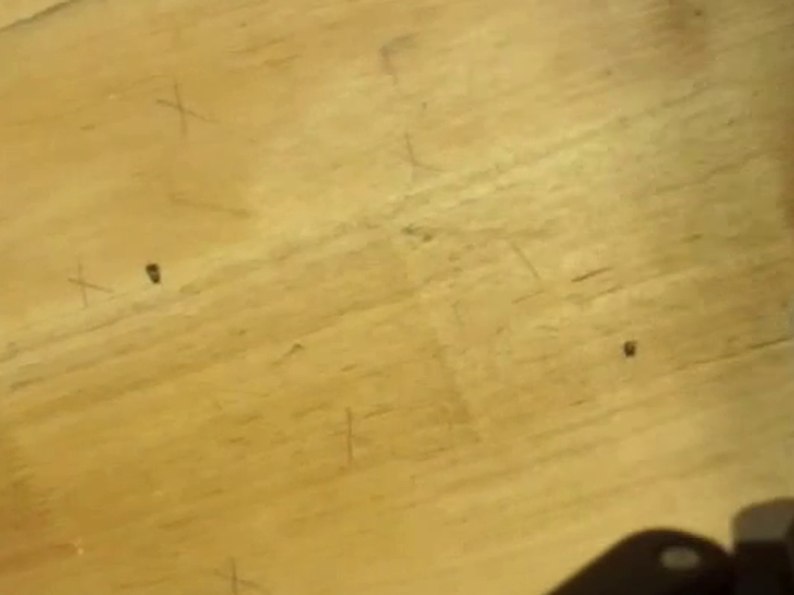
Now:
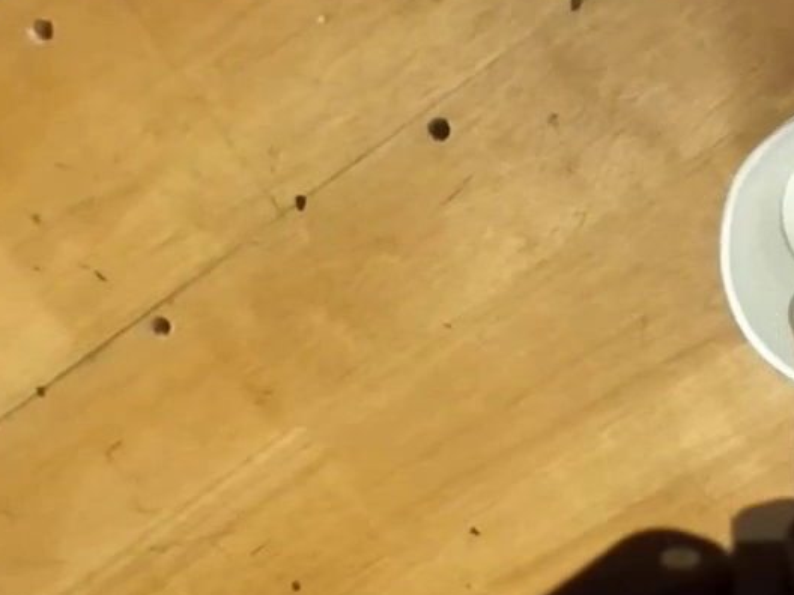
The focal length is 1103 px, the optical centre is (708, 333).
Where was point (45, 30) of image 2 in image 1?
out of view
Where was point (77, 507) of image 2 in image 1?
[302, 130]
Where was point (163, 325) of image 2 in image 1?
out of view
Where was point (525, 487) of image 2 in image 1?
out of view
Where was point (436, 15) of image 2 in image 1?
out of view
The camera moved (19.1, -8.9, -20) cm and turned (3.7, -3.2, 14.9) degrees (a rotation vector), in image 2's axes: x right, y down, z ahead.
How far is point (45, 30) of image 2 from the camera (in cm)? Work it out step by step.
Match in image 1: out of view, so can't triangulate
Estimated depth ≈ 46.8 cm
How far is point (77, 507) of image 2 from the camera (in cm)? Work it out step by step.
Match in image 1: (302, 130)
Lens distortion: small
Without the rotation = (302, 130) rotated by (-3.7, 3.2, -14.9) degrees = (344, 305)
Disparity in x = 344 - 77 = 267 px
Pixels from centre = 344 - 708 = -364 px
Depth = (focal length * move right - pixels from centre * move ahead) / disparity = (1103 * 19.1 - (-364) * (-20)) / 267 = (21067.3 - 7280) / 267 = 13787.3 / 267 = 51.6 cm
